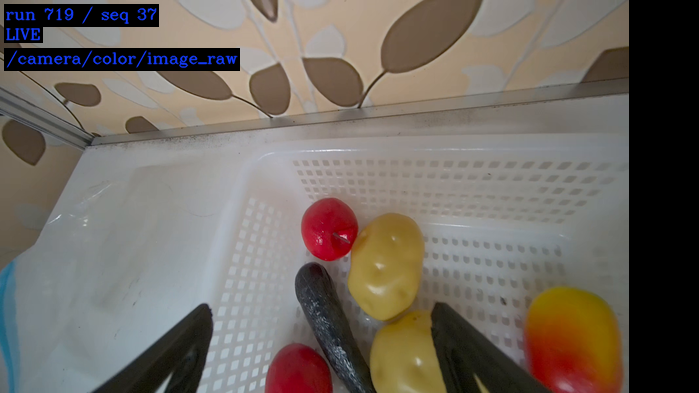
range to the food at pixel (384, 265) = 8 inches
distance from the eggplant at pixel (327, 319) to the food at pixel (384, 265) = 3 inches
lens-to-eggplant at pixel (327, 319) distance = 8 inches
